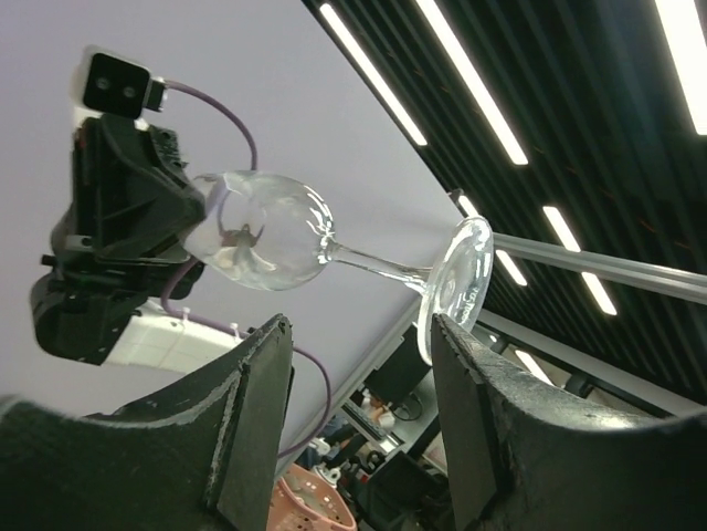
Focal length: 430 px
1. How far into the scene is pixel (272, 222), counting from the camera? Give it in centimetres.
23.6 centimetres
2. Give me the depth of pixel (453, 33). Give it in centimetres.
231.3 centimetres
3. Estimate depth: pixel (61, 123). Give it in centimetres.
67.3 centimetres
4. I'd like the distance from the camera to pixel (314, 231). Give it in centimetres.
23.7 centimetres
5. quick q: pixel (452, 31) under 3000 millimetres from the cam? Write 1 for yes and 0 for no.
1
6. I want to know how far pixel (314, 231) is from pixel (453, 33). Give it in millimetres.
2474 millimetres
